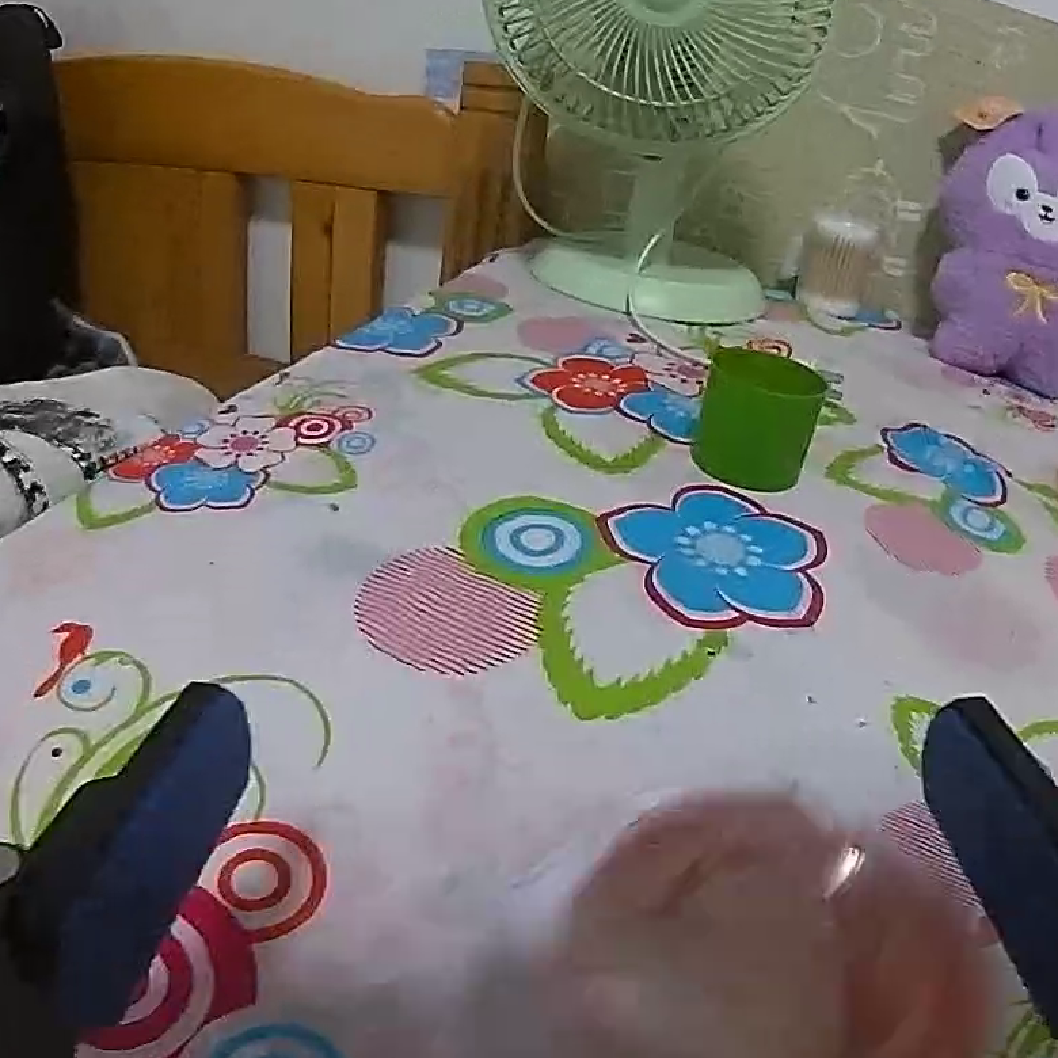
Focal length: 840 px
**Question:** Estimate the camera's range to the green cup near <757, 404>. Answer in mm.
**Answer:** 333

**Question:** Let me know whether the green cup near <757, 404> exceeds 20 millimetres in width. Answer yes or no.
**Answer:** Yes

